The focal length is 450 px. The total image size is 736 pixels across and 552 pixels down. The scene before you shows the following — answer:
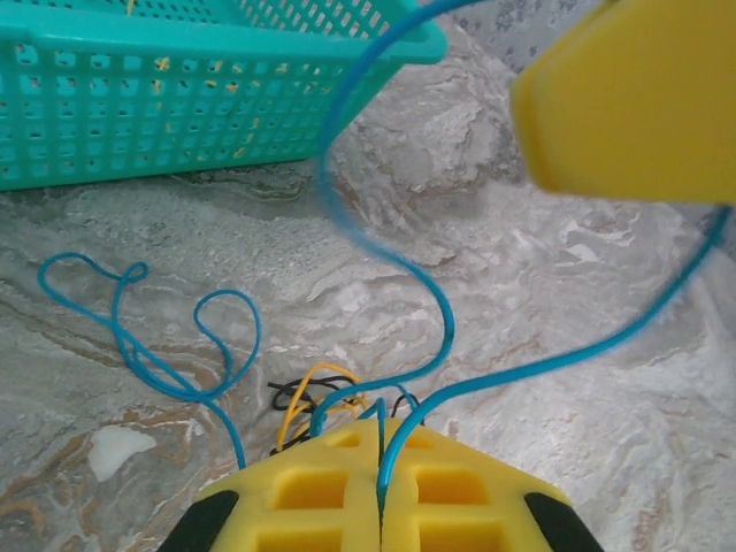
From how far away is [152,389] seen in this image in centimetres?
18.4

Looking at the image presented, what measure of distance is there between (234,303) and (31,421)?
0.091 metres

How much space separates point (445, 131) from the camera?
409mm

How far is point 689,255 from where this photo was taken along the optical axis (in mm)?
471

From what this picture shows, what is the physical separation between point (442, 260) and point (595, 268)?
0.160 m

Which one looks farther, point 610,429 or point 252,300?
point 610,429

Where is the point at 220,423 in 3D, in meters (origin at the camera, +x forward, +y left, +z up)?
(0.187, 0.064, -0.061)

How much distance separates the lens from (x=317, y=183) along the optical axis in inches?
11.69

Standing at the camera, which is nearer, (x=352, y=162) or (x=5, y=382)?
(x=5, y=382)

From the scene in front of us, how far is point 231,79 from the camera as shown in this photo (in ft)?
0.634

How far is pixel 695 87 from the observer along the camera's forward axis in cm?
4.0

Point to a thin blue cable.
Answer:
(449, 329)

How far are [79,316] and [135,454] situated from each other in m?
0.064

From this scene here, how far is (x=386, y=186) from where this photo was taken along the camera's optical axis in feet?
1.070

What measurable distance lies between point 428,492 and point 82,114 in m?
0.190

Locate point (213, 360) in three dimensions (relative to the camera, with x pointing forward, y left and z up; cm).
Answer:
(20.1, 7.2, -3.7)

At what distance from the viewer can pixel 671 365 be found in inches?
13.47

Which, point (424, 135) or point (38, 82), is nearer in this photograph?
point (38, 82)
